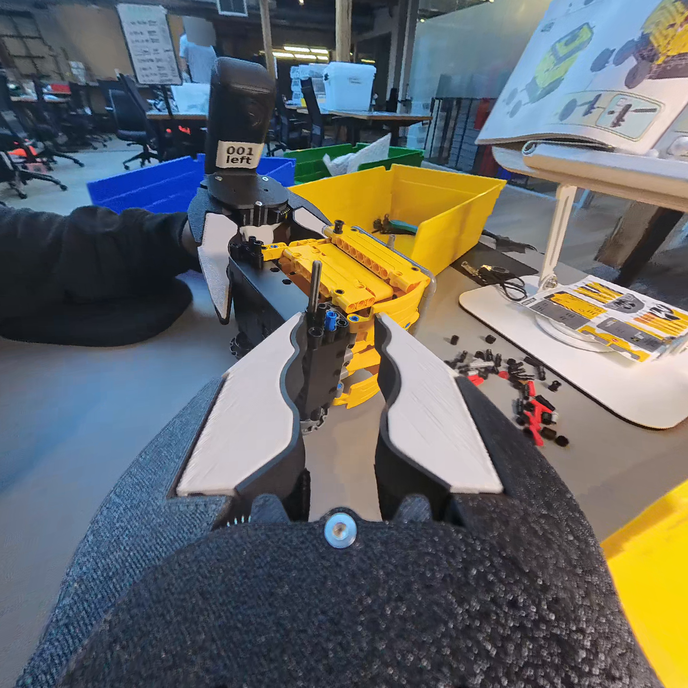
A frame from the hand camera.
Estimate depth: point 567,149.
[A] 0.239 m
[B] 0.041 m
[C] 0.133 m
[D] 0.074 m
[A]
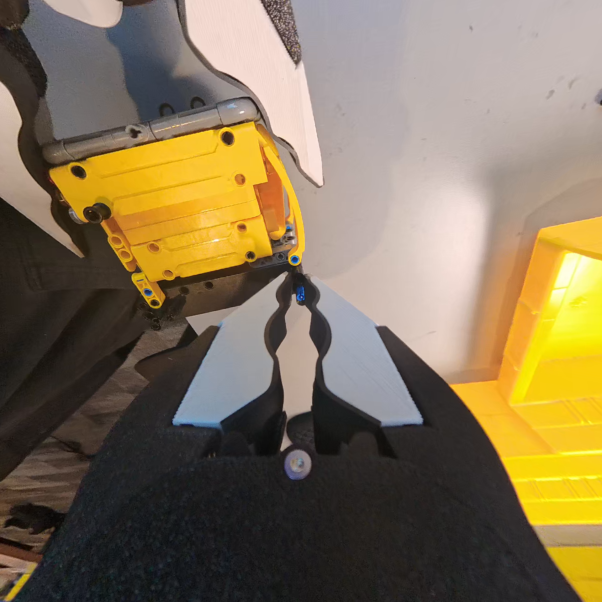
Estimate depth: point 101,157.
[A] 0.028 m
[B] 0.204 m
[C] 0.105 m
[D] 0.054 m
[C]
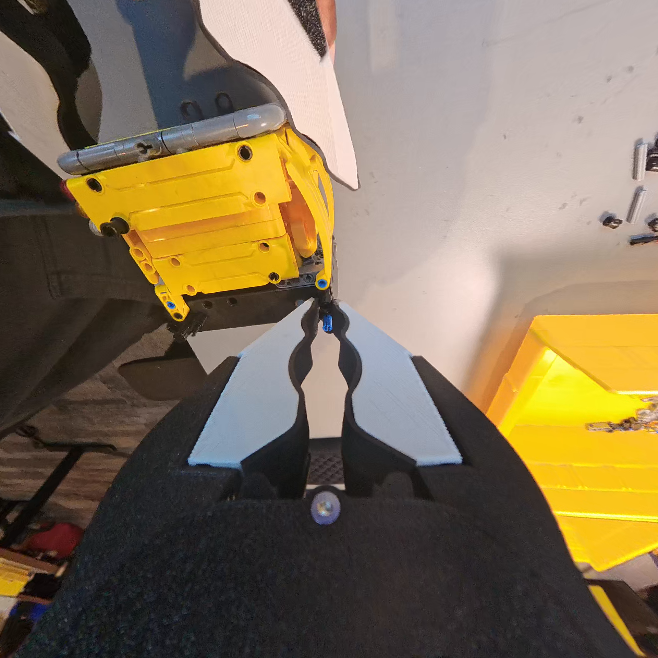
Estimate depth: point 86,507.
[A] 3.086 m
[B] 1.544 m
[A]
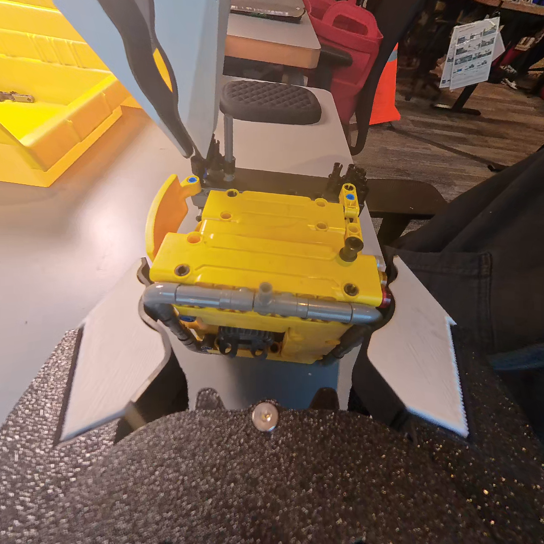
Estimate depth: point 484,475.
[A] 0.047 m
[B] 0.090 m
[A]
